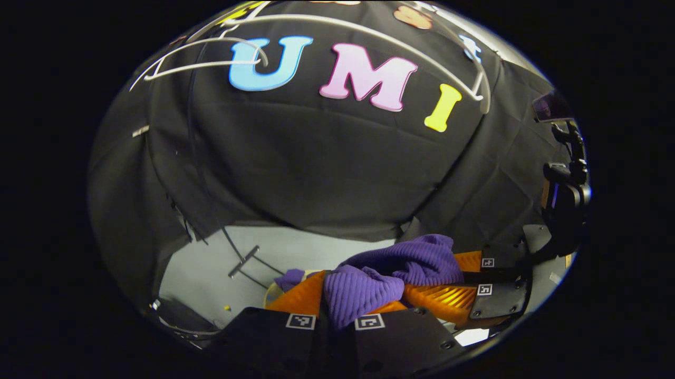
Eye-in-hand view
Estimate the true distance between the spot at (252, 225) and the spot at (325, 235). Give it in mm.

544 mm

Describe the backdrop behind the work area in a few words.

Black fabric with colorful letters

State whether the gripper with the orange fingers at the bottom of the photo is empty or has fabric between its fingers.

It has fabric between its fingers

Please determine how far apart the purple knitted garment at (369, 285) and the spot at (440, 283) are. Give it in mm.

57 mm

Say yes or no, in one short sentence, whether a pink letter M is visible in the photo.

Yes, a pink letter M is visible.

